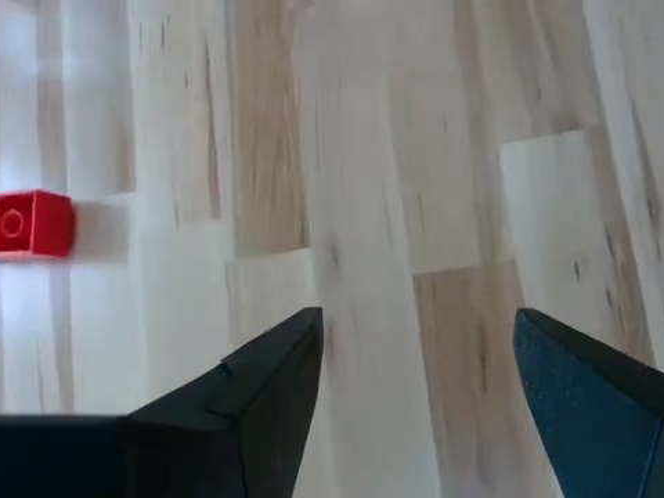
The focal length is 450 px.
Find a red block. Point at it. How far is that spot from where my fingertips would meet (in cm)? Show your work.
Where the fingertips would meet: pixel (426, 331), depth ≈ 11.0 cm
Red block: pixel (14, 226), depth ≈ 21.9 cm
Forward = object depth − fingertip depth = 21.9 − 11.0 = 10.9 cm
Right of the fingertips ≈ -19.3 cm
Down from the fingertips ≈ -3.2 cm
Total distance = √(forward² + right² + down²) = √(10.9² + (-19.3)² + (-3.2)²) = 22.4 cm
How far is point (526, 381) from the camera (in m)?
0.099
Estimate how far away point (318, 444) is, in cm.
18.7
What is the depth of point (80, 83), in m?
0.235
